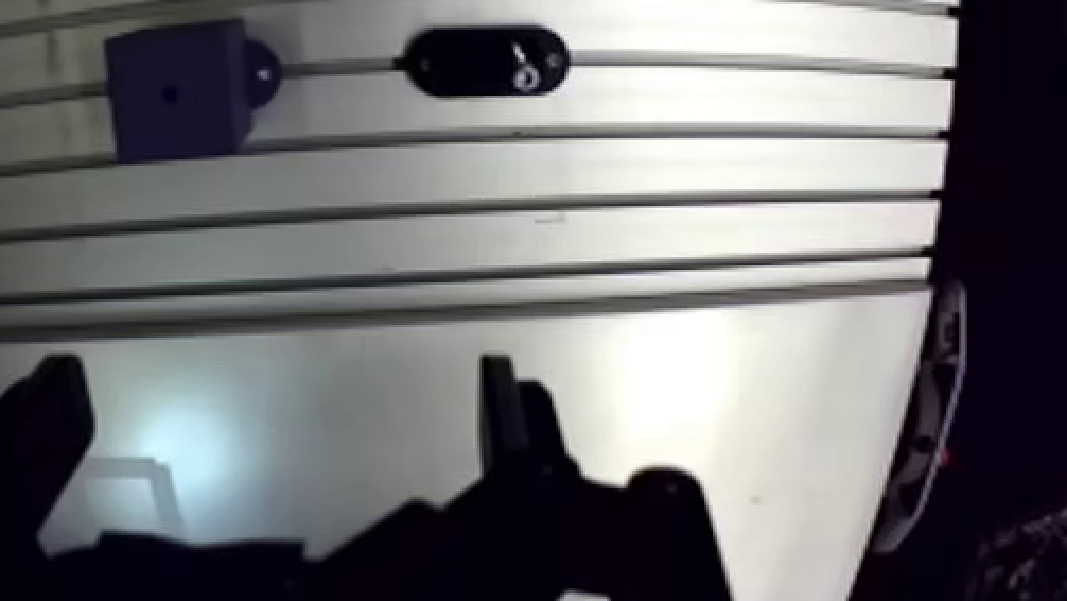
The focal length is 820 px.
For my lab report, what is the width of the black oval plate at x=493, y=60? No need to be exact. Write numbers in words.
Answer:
four centimetres
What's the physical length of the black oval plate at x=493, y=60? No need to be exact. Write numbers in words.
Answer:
eleven centimetres
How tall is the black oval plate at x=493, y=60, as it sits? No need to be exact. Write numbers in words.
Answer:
five centimetres
